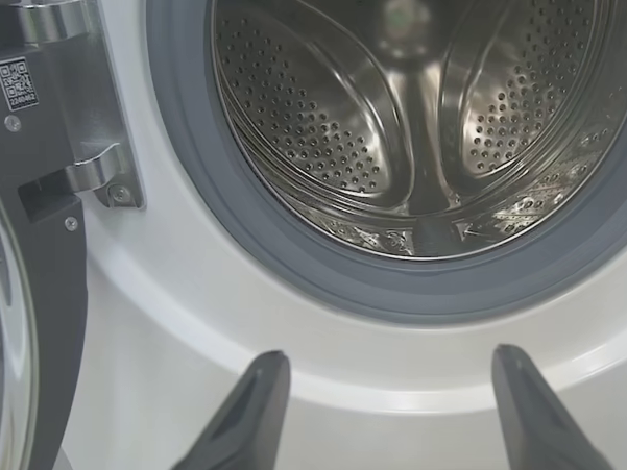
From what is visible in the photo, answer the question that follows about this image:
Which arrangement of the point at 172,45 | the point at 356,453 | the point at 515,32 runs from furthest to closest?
1. the point at 515,32
2. the point at 356,453
3. the point at 172,45

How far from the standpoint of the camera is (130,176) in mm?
315

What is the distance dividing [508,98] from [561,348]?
13.02 inches

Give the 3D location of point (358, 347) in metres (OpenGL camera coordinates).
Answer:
(0.033, -0.085, -0.386)

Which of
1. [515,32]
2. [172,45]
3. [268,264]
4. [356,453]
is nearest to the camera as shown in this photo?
[172,45]

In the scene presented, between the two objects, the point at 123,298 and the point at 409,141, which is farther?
the point at 409,141

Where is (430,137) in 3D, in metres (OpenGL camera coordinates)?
(0.141, 0.119, -0.624)

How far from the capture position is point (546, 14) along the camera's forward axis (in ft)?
1.76

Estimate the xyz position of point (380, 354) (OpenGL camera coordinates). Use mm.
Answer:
(50, -92, -389)

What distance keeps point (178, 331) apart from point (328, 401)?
0.401ft

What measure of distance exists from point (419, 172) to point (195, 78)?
40.3 centimetres

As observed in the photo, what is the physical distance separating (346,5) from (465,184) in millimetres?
249

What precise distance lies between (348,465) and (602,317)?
0.797 ft

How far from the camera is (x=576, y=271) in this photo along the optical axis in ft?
1.11

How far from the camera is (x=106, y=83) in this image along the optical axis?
284 millimetres

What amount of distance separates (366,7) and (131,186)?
358 mm

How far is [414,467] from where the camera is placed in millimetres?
433

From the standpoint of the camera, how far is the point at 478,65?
579 mm

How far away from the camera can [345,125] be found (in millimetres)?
622

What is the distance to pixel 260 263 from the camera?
13.76 inches

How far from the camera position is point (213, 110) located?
0.30 m

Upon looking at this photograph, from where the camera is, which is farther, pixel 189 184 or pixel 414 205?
pixel 414 205
